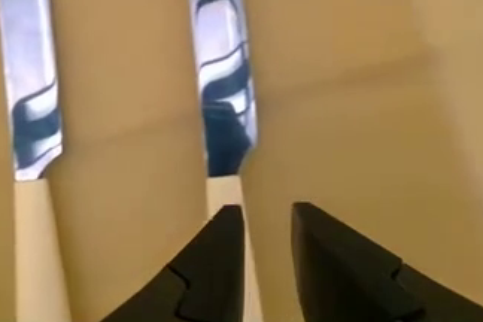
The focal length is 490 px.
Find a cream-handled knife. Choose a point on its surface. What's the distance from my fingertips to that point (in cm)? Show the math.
Where the fingertips would meet: pixel (261, 220), depth: about 11.0 cm
Cream-handled knife: pixel (42, 309), depth: about 15.3 cm
Forward = object depth - fingertip depth = 15.3 - 11.0 = 4.3 cm
Right of the fingertips: about -6.6 cm
Down from the fingertips: about 3.6 cm
Total distance = sqrt(forward^2 + right^2 + down^2) = sqrt(4.3^2 + (-6.6)^2 + 3.6^2) = 8.7 cm
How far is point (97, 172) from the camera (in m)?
0.156
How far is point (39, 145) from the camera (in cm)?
15.6
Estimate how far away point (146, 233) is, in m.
0.155
